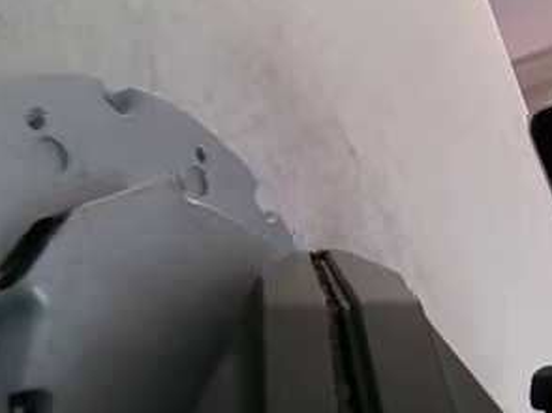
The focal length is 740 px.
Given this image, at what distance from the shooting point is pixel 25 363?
7.5cm

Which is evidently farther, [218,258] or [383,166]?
[383,166]

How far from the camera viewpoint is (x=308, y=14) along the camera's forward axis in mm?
283

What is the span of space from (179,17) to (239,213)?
0.332 feet

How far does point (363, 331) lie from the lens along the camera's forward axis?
0.247 feet

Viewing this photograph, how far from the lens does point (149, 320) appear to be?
0.290 feet

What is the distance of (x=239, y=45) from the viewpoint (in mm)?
226

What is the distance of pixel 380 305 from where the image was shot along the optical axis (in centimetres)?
8.0

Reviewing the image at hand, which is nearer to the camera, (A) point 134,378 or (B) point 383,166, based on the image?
(A) point 134,378

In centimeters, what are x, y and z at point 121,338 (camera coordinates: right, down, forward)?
(-1.8, 1.5, 8.4)

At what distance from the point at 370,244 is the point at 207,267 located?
17.8 cm

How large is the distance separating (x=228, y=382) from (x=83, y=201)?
34 millimetres

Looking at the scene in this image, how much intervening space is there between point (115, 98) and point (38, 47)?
0.054m

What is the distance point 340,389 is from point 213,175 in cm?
5.1

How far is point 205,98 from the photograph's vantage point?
0.658 feet

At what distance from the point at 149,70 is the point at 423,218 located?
0.179 m

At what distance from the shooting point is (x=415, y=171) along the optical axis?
1.106 feet

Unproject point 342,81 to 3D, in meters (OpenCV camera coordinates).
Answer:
(0.027, -0.049, 0.295)

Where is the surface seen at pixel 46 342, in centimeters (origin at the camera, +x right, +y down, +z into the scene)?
(-2.4, 1.4, 7.7)

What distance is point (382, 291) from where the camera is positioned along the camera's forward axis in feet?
0.276
